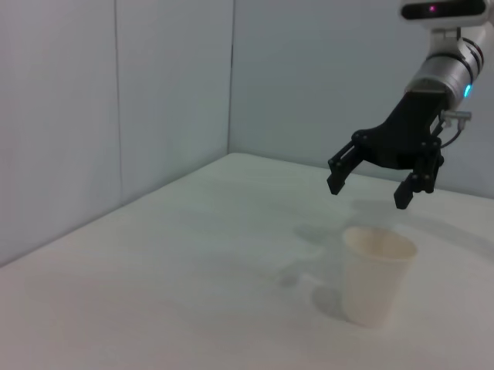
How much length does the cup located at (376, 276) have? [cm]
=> 10 cm, roughly.
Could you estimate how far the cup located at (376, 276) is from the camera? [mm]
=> Estimated at 439 mm.
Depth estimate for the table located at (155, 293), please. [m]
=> Close to 0.49 m.
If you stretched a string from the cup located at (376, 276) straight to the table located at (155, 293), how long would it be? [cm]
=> 22 cm or so.
